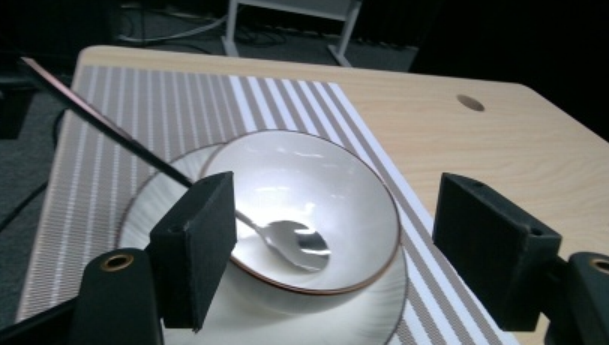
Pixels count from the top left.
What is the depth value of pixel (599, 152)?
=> The distance from the camera to pixel (599, 152) is 52.6 centimeters.
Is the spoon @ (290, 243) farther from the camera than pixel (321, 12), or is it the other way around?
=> Looking at the spoon @ (290, 243) and pixel (321, 12), the one further back is pixel (321, 12).
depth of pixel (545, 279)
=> Pixel (545, 279) appears at a camera distance of 6.8 centimeters.
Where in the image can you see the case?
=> The camera can't see the case from here.
